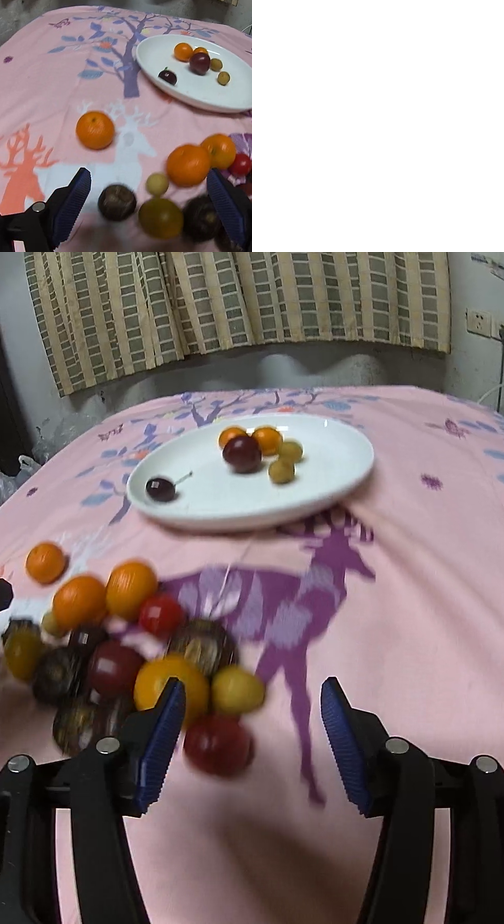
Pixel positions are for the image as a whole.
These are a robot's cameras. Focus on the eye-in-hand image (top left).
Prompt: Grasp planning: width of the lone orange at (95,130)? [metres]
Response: Roughly 0.044 metres.

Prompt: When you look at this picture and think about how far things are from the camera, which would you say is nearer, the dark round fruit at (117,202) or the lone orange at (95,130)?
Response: Looks like the dark round fruit.

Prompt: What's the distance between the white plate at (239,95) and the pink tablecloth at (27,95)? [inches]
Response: I'd say 14.4 inches.

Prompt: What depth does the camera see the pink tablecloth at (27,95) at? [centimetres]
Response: The camera is 22.9 centimetres from the pink tablecloth at (27,95).

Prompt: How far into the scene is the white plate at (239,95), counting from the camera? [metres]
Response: Somewhere near 0.310 metres.

